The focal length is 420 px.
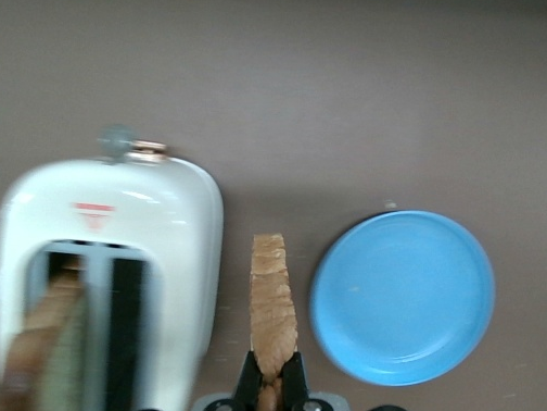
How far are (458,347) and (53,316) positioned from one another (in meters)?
0.406

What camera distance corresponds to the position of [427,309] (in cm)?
46.2

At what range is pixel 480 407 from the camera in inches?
19.36

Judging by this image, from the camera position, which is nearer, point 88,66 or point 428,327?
point 88,66

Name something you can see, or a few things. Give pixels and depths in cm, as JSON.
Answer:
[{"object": "slice", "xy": [271, 295], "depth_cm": 17.1}, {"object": "toaster", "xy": [183, 266], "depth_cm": 29.3}]

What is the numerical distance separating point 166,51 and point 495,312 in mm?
463

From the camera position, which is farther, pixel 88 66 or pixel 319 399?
pixel 88 66

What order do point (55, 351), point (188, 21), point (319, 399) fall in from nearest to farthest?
point (319, 399) → point (55, 351) → point (188, 21)

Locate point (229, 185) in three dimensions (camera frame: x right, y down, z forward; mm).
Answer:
(-45, -21, 442)

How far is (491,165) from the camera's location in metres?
0.453

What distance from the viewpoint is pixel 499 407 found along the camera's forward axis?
0.493 meters

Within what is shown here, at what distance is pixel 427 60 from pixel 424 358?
0.328 m

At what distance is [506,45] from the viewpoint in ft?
1.432

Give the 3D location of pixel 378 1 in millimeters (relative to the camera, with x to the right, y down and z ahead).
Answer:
(107, -207, 425)

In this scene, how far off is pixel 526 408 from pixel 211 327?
40.5 cm

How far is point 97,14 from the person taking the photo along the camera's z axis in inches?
16.32

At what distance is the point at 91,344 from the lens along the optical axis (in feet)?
0.971

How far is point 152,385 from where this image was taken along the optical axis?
0.297 metres
